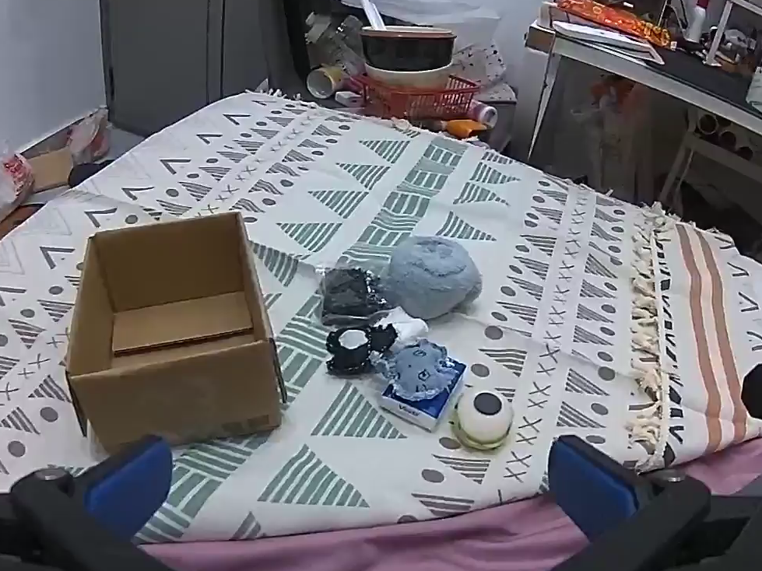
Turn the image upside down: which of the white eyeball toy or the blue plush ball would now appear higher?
the white eyeball toy
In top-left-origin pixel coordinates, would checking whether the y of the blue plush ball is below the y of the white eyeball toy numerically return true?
yes
